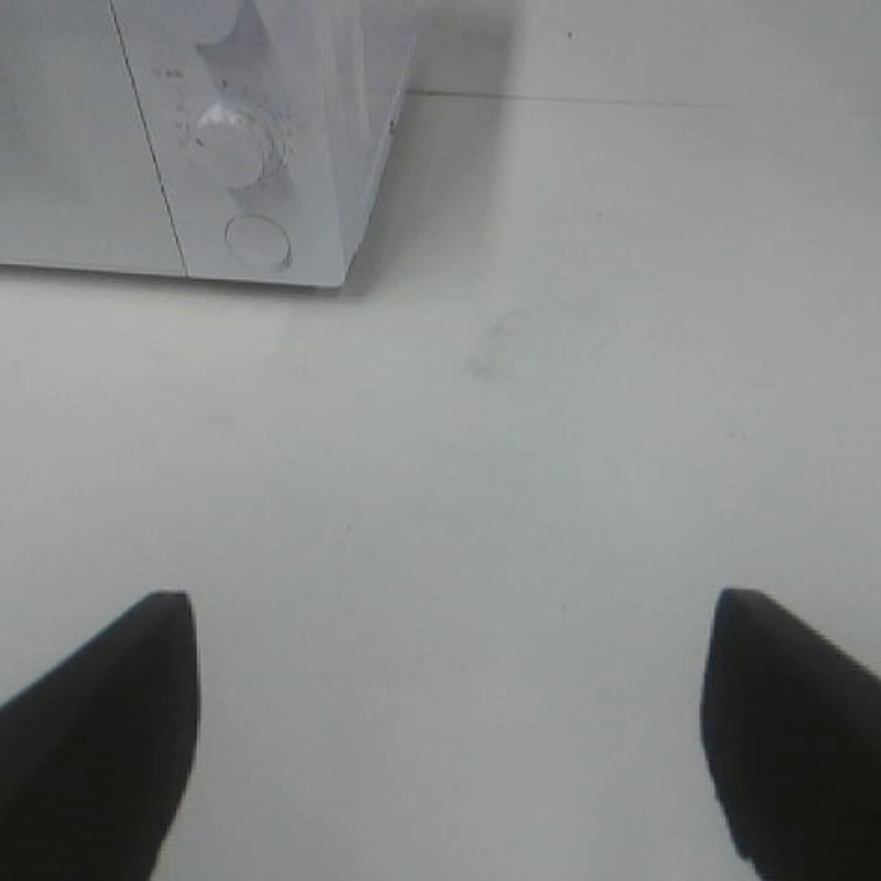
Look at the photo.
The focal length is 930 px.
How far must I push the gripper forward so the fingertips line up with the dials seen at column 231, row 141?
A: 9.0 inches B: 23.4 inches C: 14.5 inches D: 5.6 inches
C: 14.5 inches
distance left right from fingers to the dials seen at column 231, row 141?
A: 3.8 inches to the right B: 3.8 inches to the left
B: 3.8 inches to the left
